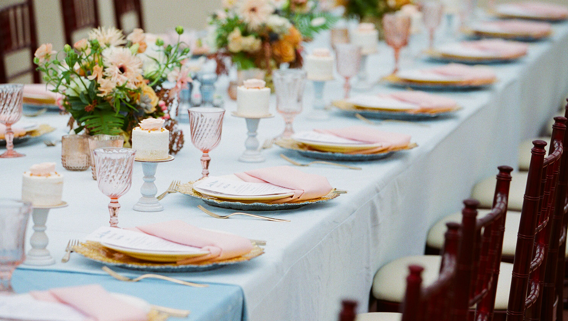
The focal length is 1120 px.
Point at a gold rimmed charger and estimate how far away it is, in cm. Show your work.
Position in the image: (154, 266)
Opposite edges: (73, 249), (260, 254)
Size in the image = √((260 - 73)² + (254 - 249)²) = 187 px
Actual size ≈ 32.4 cm
Distance from the camera = focal length × actual size / size in the image = 1120 × 32.4 / 187 = 194.1 cm
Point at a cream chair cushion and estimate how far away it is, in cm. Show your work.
Position in the image: (431, 265)
Opposite edges: (375, 277), (509, 281)
Size in the image = √((509 - 375)² + (281 - 277)²) = 134 px
Actual size ≈ 32.1 cm
Distance from the camera = focal length × actual size / size in the image = 1120 × 32.1 / 134 = 268.3 cm
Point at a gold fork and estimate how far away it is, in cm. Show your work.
Position in the image: (151, 277)
Opposite edges: (102, 269), (208, 286)
Size in the image = √((208 - 102)² + (286 - 269)²) = 107 px
Actual size ≈ 18.1 cm
Distance from the camera = focal length × actual size / size in the image = 1120 × 18.1 / 107 = 189.5 cm
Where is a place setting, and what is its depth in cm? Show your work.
Position in the image: (399, 105)
Opposite edges: (333, 105), (459, 107)
Size in the image = √((459 - 333)² + (107 - 105)²) = 126 px
Actual size ≈ 37.9 cm
Distance from the camera = focal length × actual size / size in the image = 1120 × 37.9 / 126 = 336.9 cm
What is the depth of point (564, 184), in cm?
286.3
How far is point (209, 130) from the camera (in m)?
2.395
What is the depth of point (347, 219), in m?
2.376
